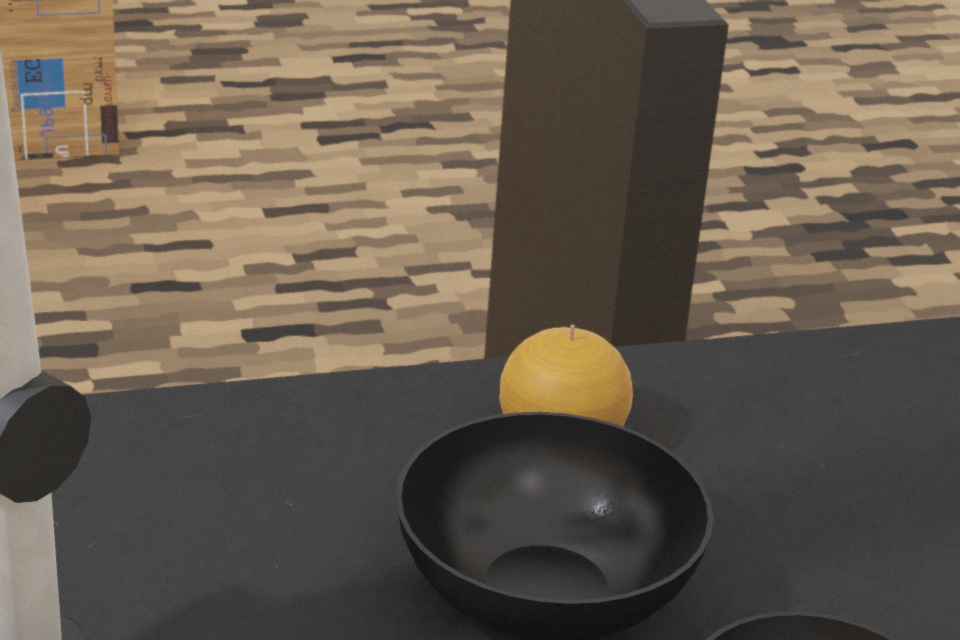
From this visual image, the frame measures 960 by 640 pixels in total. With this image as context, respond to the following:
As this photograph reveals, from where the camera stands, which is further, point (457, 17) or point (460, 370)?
point (457, 17)

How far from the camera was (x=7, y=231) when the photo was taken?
31.55 inches

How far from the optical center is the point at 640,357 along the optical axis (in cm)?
128.7

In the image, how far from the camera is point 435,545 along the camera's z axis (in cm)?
106.3

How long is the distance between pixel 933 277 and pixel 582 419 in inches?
75.19

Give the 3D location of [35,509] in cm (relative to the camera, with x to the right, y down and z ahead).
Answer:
(-20.9, 8.9, 88.1)

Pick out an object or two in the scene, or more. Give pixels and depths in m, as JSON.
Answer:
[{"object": "bowl", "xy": [553, 523], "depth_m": 1.106}]

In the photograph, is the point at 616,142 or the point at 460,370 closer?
the point at 460,370

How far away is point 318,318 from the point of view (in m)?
2.684

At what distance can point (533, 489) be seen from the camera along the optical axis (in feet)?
3.647

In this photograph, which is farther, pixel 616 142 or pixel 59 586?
pixel 616 142

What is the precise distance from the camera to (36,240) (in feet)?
9.278

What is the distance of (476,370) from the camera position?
4.134 feet

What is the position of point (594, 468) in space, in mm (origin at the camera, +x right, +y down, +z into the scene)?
(68, 88, 1110)

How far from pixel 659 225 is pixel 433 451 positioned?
923 millimetres

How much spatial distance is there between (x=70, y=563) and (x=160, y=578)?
0.174ft

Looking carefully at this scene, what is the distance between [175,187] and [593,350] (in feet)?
6.397

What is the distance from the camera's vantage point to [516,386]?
1.147 meters
